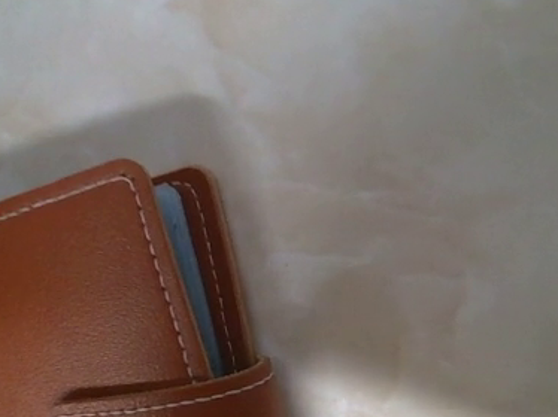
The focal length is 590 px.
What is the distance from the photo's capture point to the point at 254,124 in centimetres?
11.7

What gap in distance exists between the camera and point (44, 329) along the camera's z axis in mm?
110

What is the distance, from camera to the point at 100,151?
12.7 cm

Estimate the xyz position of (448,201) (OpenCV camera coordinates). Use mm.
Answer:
(30, -1, 108)

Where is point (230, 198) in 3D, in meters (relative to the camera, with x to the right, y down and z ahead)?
(-0.010, -0.002, 0.119)

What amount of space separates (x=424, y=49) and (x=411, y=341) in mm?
53

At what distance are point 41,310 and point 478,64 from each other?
3.61 inches

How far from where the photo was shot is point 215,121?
119 millimetres

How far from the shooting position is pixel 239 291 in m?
0.115

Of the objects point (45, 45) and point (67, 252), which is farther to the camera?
point (45, 45)

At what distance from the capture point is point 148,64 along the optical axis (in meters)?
0.122

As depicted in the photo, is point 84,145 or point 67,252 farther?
point 84,145

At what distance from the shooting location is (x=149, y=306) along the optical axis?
104 millimetres

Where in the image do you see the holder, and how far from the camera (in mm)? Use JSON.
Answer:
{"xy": [75, 346], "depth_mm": 108}

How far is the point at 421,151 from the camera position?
0.357 feet

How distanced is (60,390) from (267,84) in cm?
7.3

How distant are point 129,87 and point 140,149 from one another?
0.044 ft
